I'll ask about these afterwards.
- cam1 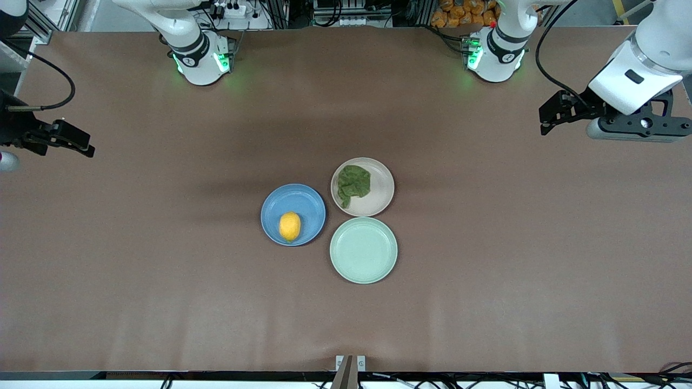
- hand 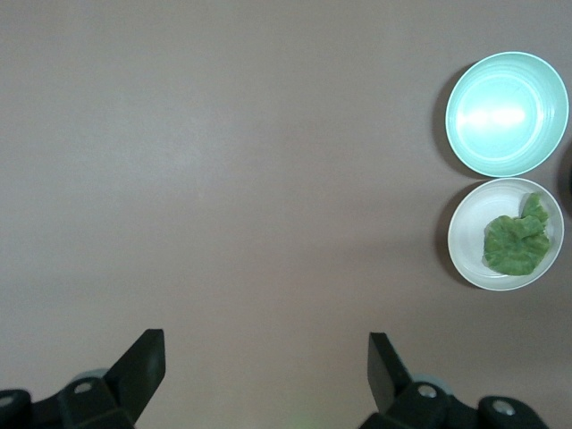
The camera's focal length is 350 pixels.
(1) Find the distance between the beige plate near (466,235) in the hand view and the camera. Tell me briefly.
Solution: Approximately 611 mm.
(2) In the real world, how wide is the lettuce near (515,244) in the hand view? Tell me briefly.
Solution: About 126 mm across.
